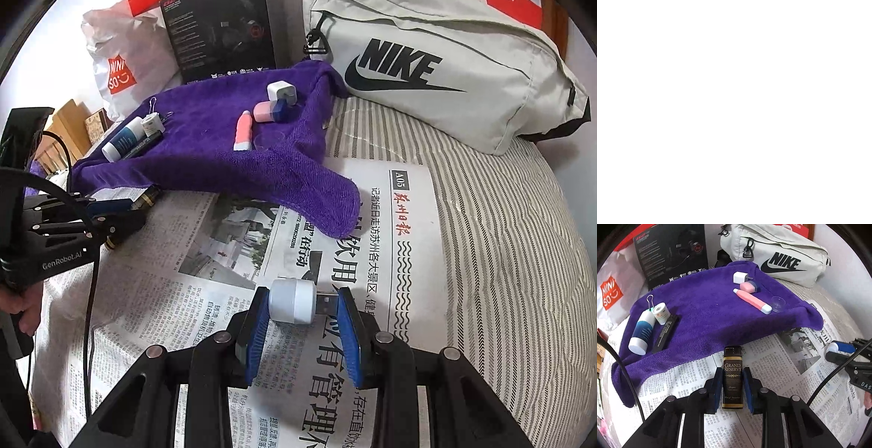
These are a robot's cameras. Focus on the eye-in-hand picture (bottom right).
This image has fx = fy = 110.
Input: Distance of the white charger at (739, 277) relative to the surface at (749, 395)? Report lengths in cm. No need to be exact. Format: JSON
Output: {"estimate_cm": 23}
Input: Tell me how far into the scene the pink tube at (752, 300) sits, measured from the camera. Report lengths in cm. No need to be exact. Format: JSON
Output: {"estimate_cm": 18}
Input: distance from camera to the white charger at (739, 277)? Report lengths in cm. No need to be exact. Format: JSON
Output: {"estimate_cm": 21}
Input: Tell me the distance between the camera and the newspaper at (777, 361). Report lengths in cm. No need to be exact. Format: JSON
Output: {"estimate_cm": 13}
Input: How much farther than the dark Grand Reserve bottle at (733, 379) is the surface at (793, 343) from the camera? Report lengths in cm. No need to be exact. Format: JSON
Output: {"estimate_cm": 3}
